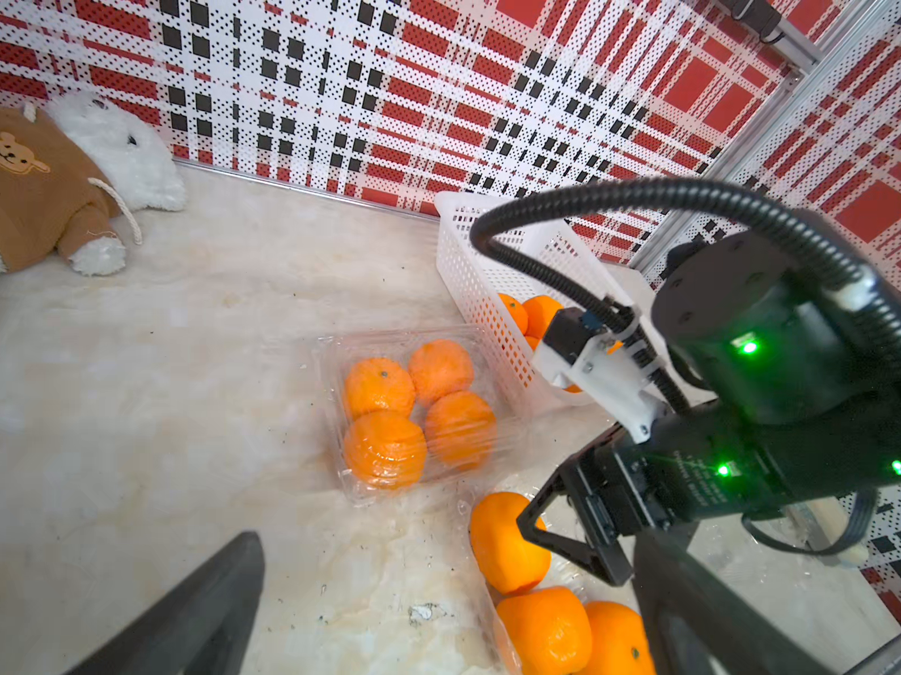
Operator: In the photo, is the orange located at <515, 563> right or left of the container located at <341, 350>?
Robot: Right.
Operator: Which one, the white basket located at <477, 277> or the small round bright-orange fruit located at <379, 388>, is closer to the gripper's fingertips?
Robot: The small round bright-orange fruit.
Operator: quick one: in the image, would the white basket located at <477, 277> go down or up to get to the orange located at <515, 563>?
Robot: Down.
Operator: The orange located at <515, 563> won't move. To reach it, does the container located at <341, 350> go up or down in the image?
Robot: Down.
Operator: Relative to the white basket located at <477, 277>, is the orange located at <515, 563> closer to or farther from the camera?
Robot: Closer.
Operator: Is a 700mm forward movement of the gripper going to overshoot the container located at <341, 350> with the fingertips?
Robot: Yes.
